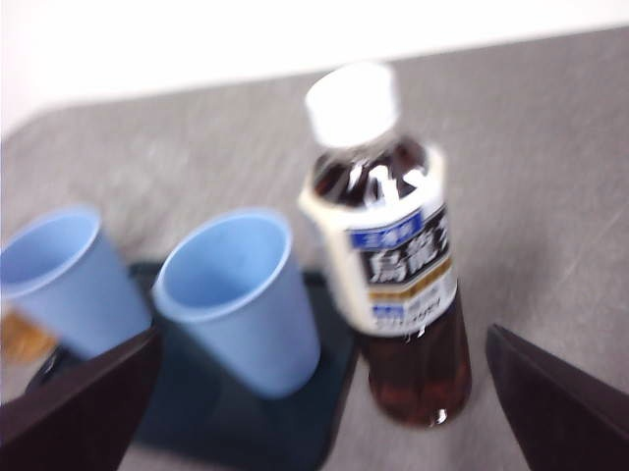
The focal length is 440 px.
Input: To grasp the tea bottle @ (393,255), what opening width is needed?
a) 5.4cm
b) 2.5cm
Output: a
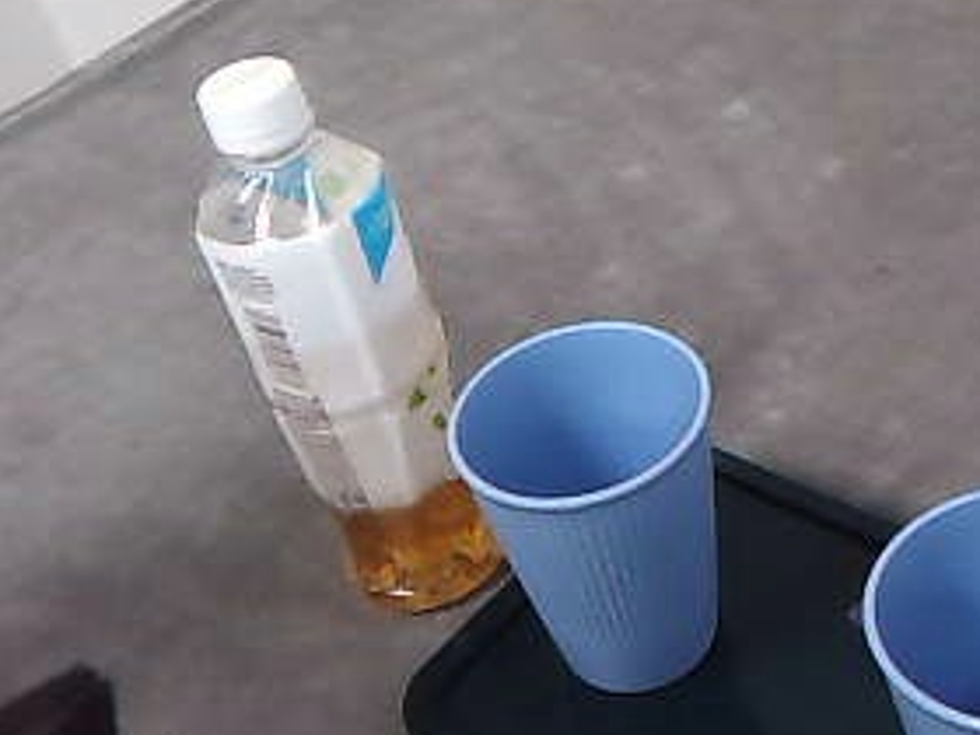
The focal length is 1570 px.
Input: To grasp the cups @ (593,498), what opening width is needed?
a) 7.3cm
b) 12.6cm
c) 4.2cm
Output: a
